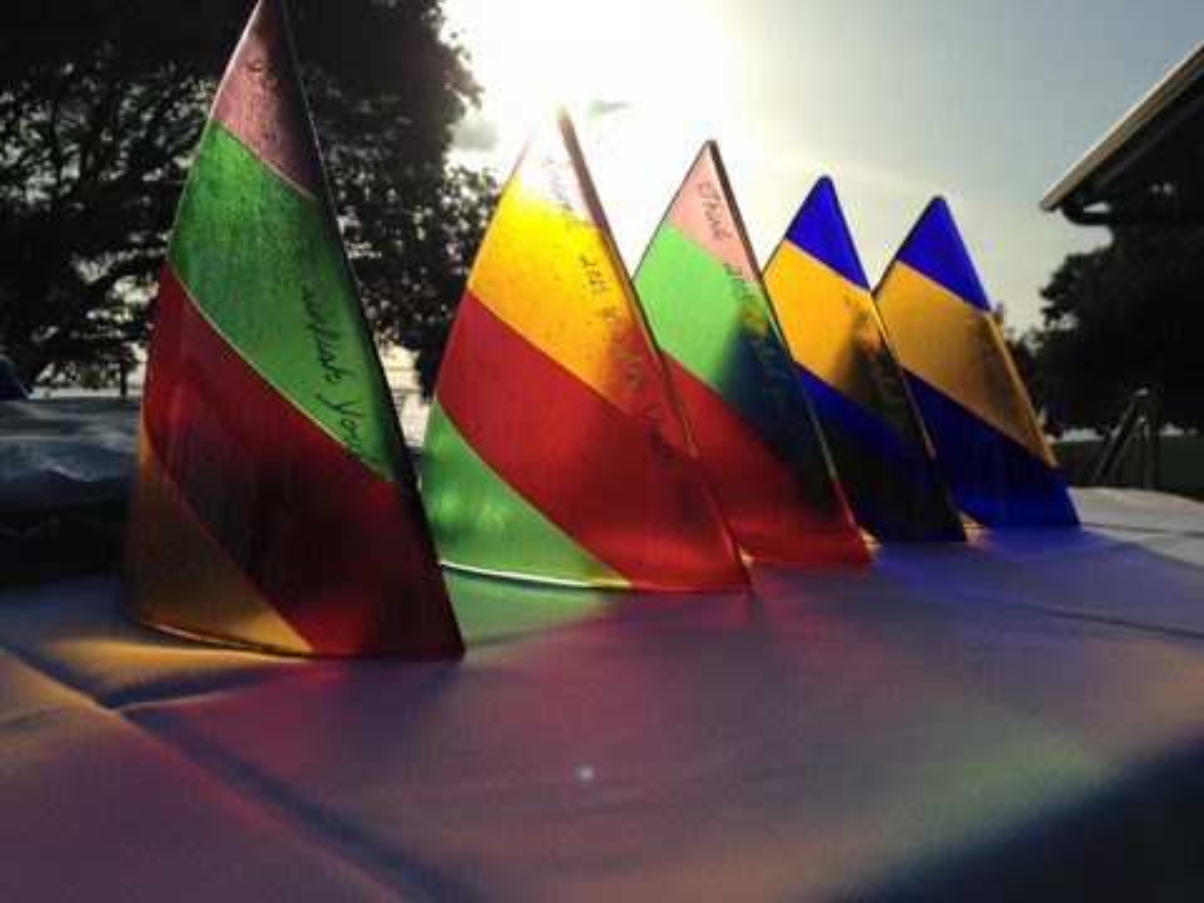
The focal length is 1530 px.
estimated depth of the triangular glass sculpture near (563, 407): 0.672 m
